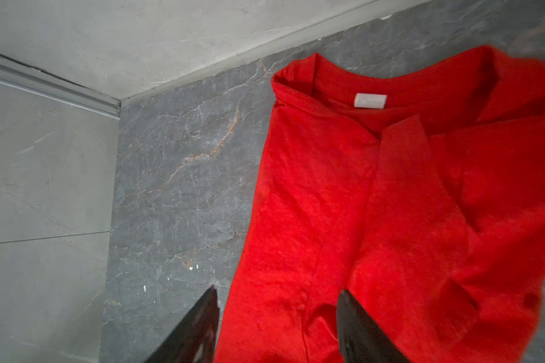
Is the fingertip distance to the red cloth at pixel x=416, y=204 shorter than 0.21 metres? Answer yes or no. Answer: Yes
